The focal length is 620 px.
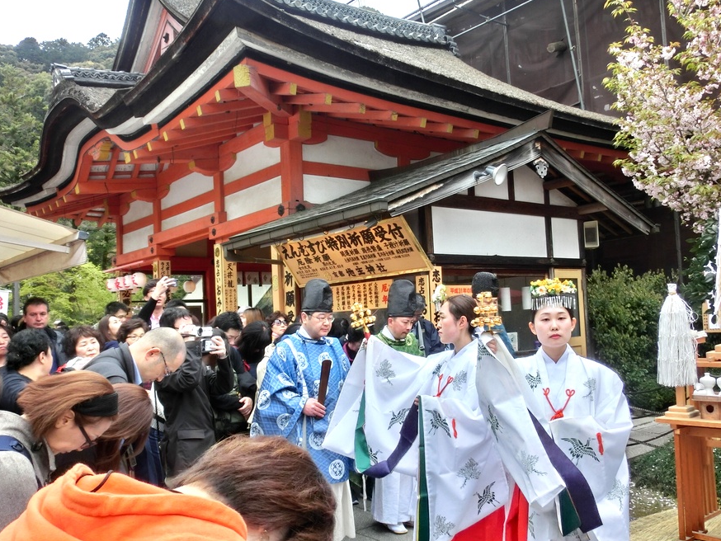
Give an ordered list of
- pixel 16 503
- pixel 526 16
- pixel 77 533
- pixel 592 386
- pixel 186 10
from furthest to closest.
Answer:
pixel 526 16, pixel 186 10, pixel 592 386, pixel 16 503, pixel 77 533

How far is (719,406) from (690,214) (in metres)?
6.10

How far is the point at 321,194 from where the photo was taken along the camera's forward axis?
8.29 m

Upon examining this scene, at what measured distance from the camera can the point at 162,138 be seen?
8.37 metres

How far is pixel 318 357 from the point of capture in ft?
15.5

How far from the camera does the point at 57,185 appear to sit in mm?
11460

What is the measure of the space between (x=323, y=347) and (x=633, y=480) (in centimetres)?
368

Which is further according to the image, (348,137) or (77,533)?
(348,137)

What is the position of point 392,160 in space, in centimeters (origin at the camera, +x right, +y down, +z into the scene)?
(46, -161, 916)

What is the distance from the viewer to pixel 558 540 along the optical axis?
278cm

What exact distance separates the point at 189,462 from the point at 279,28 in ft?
14.8

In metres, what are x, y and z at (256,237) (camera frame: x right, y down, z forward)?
(-1.27, -0.41, 7.64)

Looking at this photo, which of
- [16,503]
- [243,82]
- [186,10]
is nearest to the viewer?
[16,503]

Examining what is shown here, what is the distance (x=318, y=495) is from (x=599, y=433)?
6.53ft

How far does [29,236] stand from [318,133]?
3689mm

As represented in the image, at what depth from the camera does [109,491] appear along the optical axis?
106cm

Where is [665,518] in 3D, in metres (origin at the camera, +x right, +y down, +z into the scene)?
(2.55, 2.08, 5.12)

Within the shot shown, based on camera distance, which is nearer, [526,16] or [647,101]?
[647,101]

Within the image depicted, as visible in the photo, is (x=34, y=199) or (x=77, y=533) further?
(x=34, y=199)

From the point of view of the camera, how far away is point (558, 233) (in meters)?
8.48

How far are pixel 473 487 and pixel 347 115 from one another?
18.5ft

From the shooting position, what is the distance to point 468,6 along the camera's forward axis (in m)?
17.4

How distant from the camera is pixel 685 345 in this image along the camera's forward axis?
4607mm
